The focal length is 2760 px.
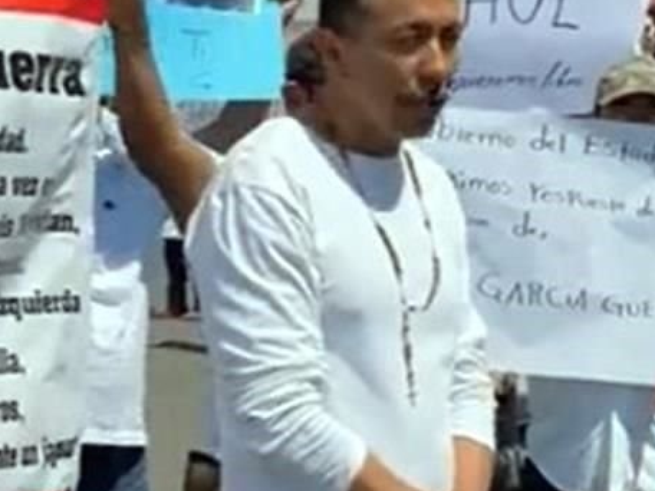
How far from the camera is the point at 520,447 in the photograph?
6.72m

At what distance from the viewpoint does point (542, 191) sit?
19.5ft

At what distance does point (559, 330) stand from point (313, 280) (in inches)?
92.7

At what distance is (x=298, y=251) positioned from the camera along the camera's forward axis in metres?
3.64

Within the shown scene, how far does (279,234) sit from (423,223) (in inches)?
10.3

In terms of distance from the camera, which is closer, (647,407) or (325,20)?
(325,20)

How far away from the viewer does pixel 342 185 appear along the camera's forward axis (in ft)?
12.2

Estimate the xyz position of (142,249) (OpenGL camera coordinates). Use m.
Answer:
(-0.44, -0.01, -6.56)

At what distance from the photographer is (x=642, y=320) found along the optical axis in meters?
5.90

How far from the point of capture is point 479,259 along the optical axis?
234 inches

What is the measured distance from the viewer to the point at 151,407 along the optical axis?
15.6 m

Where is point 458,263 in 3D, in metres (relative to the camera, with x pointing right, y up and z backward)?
(0.18, -0.03, -3.88)

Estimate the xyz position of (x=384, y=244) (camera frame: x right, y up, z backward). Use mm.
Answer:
(76, 1, -3720)

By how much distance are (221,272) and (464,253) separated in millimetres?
414

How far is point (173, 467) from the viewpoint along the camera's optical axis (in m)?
12.7

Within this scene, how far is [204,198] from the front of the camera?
378 cm

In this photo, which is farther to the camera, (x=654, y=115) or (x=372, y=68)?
(x=654, y=115)

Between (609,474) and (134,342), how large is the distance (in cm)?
118

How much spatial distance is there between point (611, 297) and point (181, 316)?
16.9 meters

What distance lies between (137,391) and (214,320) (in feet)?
8.91
